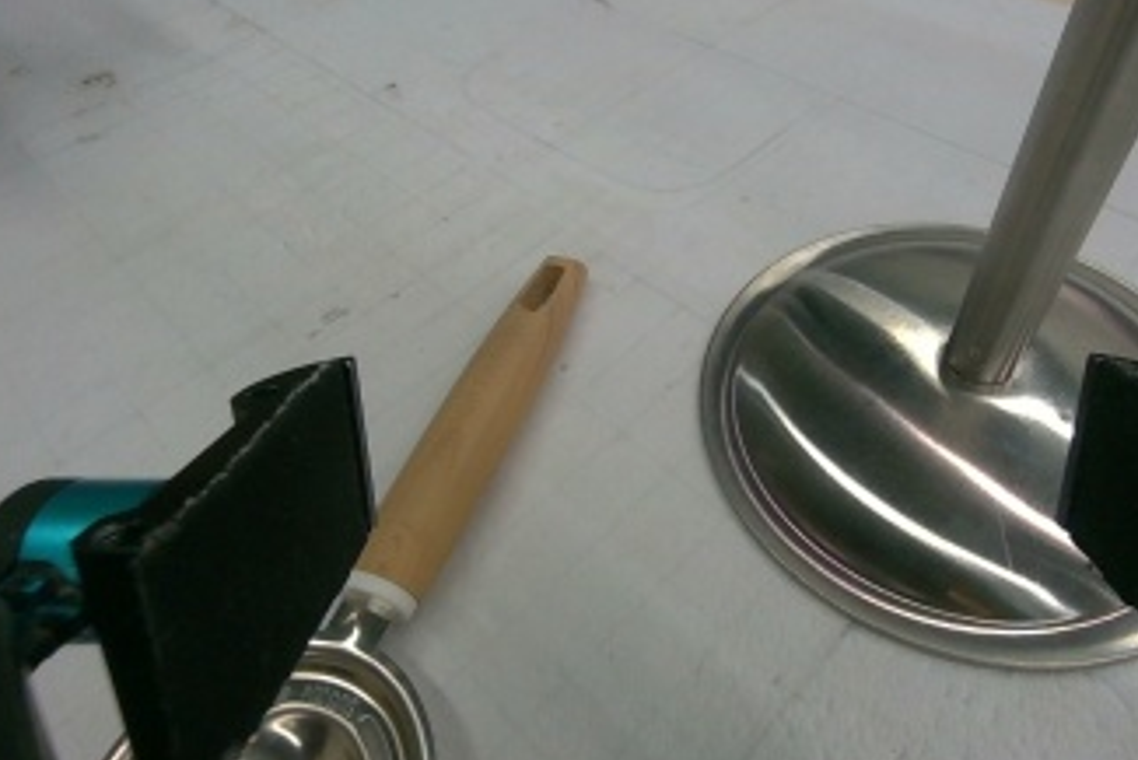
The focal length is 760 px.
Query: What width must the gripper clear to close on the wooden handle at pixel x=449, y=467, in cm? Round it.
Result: 2
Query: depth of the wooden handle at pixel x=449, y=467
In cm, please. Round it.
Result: 19
